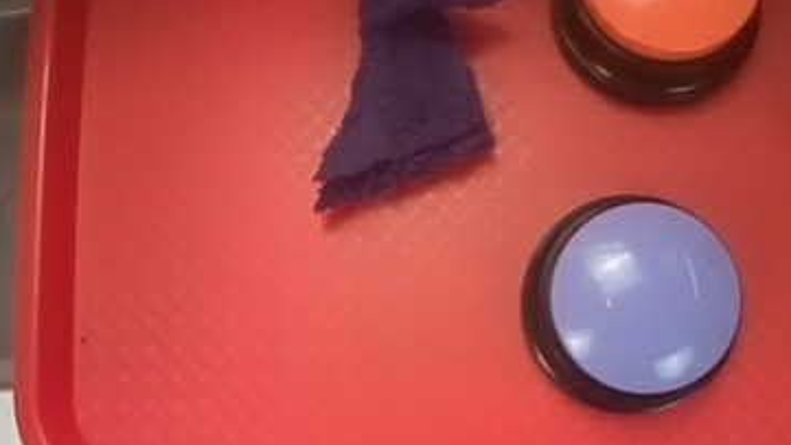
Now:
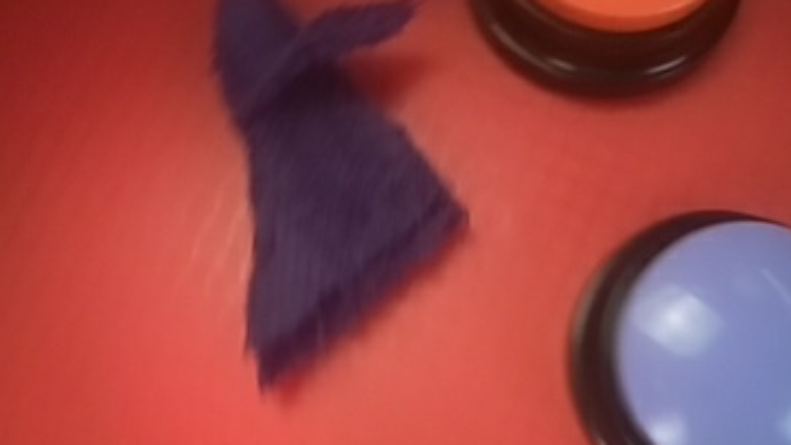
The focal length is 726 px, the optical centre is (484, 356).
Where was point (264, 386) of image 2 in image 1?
[318, 209]
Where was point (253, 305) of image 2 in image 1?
[328, 155]
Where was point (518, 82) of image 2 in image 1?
[565, 68]
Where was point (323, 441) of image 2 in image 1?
[342, 263]
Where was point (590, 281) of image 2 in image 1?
[563, 221]
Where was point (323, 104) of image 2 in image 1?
[424, 37]
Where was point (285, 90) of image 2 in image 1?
[403, 19]
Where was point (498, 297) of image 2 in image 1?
[496, 209]
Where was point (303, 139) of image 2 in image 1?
[403, 56]
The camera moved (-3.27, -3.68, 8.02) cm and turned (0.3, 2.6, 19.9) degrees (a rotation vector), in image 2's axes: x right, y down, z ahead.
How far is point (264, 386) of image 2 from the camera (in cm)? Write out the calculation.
Same point in image 1: (318, 209)
Lens distortion: small
Without the rotation = (318, 209) rotated by (-0.3, -2.6, -19.9) degrees = (244, 283)
Shift in y = 283 - 386 = -103 px
Pixels from centre = 283 - 356 = -73 px
Depth = (focal length * move down - pixels from centre * move ahead) / shift = (726 * (-3.68) - (-73) * 8.02) / (-103) = (-2671.68 - (-585.46)) / (-103) = -2086.22 / (-103) = 20.3 cm
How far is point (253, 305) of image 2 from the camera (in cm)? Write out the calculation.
Same point in image 1: (328, 155)
Lens distortion: small
Without the rotation = (328, 155) rotated by (-0.3, -2.6, -19.9) degrees = (235, 228)
Shift in y = 228 - 305 = -77 px
Pixels from centre = 228 - 356 = -128 px
Depth = (focal length * move down - pixels from centre * move ahead) / shift = (726 * (-3.68) - (-128) * 8.02) / (-77) = (-2671.68 - (-1026.56)) / (-77) = -1645.12 / (-77) = 21.4 cm
